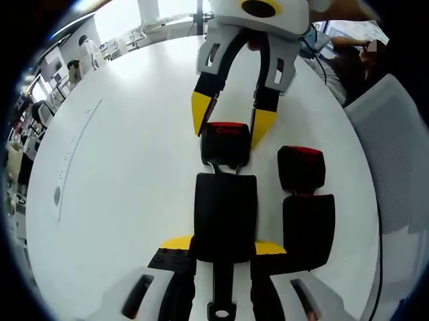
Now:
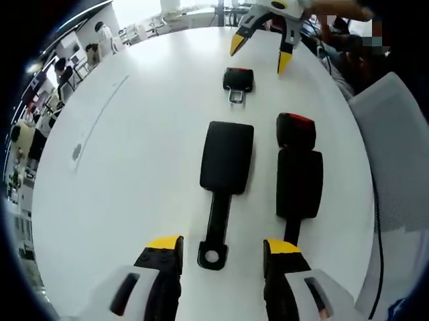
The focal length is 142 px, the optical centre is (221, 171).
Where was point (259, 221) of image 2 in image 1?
hidden
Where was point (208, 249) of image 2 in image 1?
[218, 310]
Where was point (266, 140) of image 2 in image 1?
[267, 181]
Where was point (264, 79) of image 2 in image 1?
hidden
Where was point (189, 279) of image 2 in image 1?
out of view
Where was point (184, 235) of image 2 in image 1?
hidden
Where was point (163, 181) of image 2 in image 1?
[152, 245]
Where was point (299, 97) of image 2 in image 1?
[296, 114]
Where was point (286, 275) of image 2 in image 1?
on the gripper
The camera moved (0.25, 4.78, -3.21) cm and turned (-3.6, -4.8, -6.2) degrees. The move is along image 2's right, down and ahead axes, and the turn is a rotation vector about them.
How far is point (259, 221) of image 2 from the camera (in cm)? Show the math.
Match in image 1: hidden, so can't triangulate
Estimated depth ~ 14.4 cm
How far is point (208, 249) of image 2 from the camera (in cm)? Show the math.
Match in image 1: (218, 310)
Lens distortion: too large to triangulate
Estimated depth ~ 12.8 cm
